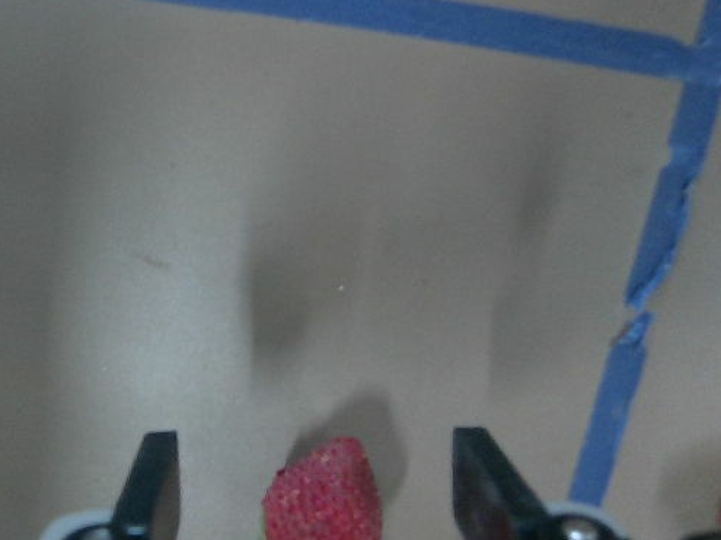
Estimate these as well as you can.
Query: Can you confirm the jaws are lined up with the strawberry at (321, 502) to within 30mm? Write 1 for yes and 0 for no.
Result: 1
